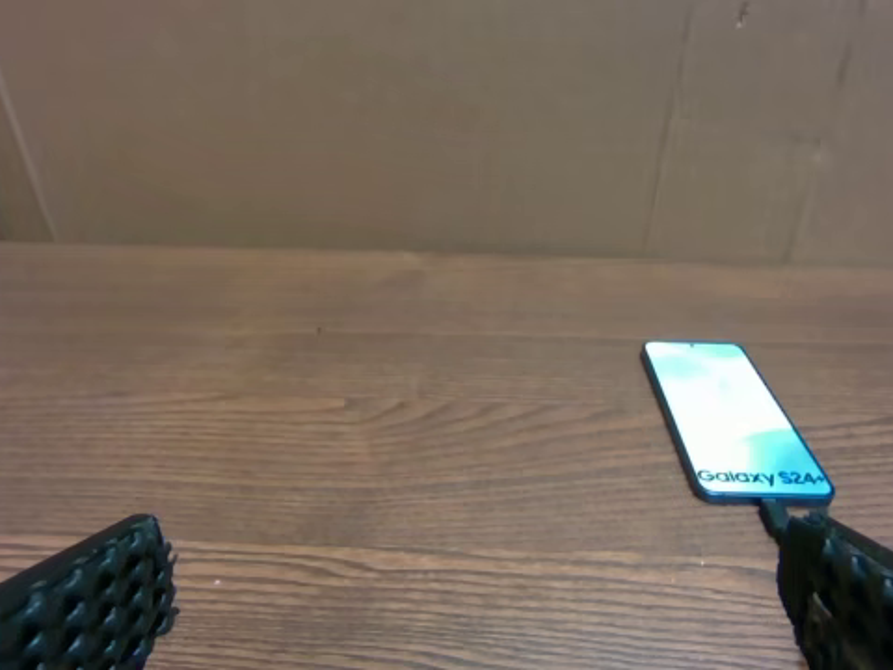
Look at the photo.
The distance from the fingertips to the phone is 0.301 m.
